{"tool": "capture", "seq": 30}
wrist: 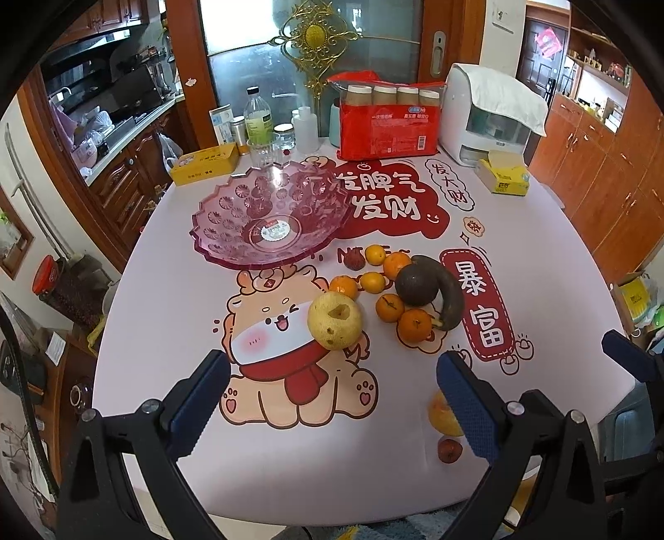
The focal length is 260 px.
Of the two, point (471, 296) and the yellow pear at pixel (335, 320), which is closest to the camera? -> the yellow pear at pixel (335, 320)
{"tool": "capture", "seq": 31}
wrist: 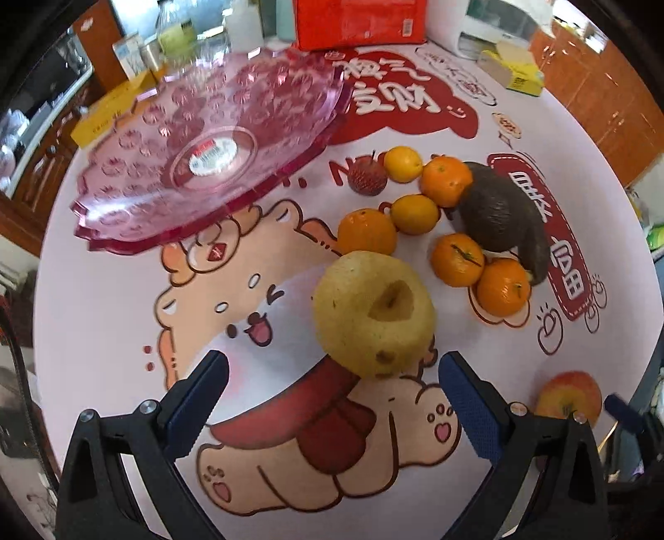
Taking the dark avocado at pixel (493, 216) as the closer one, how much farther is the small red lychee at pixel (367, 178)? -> 0.05 m
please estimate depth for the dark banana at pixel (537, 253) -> 0.17 m
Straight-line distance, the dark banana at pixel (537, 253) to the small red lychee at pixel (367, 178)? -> 0.16 m
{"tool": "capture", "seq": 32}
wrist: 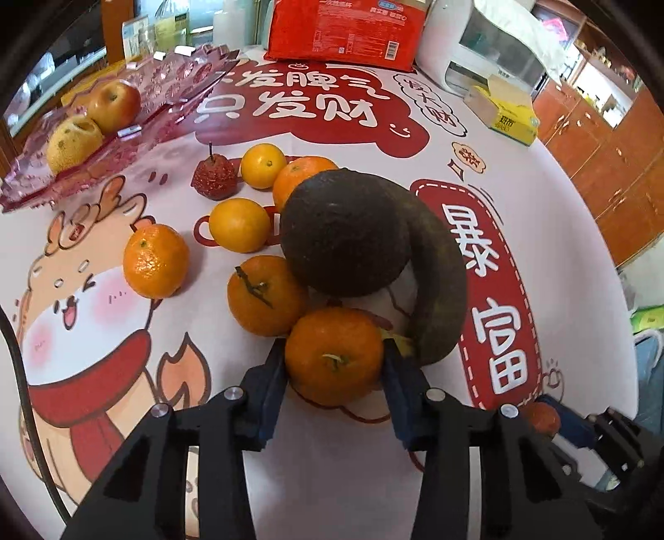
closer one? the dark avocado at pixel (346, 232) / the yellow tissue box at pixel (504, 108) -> the dark avocado
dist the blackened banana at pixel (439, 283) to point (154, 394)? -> 0.17 m
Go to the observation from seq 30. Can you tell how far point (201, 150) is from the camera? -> 0.59 m
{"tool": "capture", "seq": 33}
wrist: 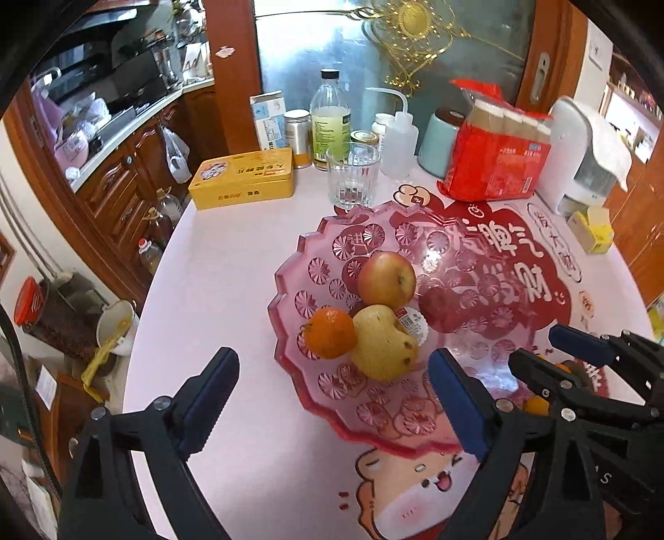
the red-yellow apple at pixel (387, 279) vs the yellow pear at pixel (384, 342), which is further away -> the red-yellow apple
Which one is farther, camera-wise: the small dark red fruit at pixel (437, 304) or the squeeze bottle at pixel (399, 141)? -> the squeeze bottle
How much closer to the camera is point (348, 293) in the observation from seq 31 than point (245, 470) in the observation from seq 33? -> 0.07 m
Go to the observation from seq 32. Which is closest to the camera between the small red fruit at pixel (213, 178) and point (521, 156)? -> the small red fruit at pixel (213, 178)
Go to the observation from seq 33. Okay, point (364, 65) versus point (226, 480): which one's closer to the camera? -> point (226, 480)
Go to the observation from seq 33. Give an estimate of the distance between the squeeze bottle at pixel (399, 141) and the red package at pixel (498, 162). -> 0.19 m
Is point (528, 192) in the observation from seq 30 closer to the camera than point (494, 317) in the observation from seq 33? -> no
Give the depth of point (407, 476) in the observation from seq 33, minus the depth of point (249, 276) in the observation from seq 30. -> -0.21 m
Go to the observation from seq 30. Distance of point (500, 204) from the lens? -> 0.51 m
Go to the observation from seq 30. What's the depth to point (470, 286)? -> 0.38 m
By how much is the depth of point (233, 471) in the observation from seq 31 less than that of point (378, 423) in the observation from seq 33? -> 0.04 m
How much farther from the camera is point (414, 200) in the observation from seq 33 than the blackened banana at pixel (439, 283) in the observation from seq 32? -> 0.28 m
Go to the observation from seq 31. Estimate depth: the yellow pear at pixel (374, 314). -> 0.12 m
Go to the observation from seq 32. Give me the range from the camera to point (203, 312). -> 0.13 m
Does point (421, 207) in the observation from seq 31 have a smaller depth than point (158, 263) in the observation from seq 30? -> yes
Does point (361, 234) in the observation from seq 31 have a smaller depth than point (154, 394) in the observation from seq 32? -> no
